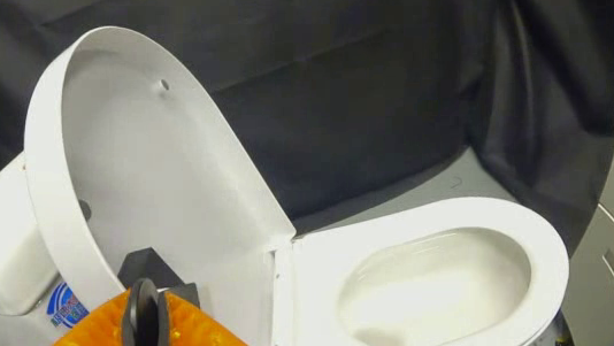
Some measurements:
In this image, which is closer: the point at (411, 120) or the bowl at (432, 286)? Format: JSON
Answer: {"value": "bowl at (432, 286)"}
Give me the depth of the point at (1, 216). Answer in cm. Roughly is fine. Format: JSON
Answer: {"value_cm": 17}
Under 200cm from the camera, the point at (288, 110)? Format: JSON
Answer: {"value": true}
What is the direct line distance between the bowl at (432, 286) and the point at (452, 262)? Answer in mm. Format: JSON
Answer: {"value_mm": 56}
